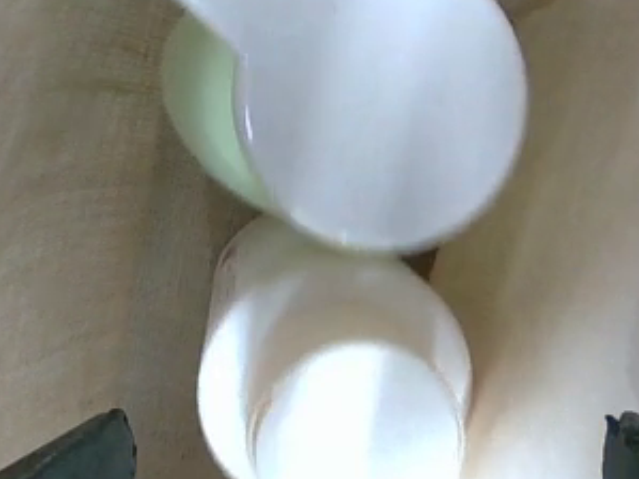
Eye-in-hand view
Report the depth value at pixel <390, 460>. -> Close to 174 millimetres.
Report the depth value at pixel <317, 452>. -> Close to 173 millimetres.
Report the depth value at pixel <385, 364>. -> Close to 172 millimetres.
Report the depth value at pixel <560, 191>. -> Close to 188 millimetres.
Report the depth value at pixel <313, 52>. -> Close to 135 millimetres.
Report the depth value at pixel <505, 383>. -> Close to 193 millimetres.
